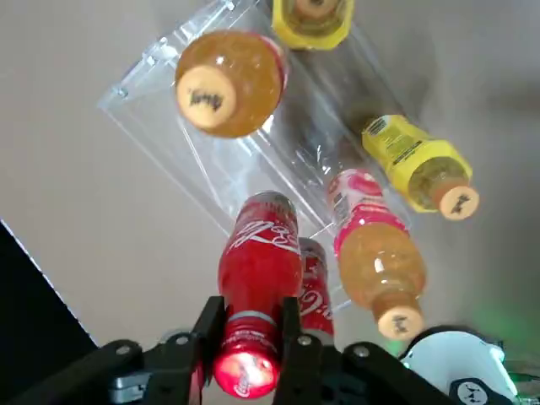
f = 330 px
far object the spot at (237, 326) vs the upright red cola bottle located at (262, 261): the upright red cola bottle located at (262, 261)
depth at the spot at (242, 392): 125 millimeters
est. distance the spot at (392, 40) to the upright red cola bottle located at (262, 261): 357 millimeters
range to the spot at (392, 40): 397 millimeters
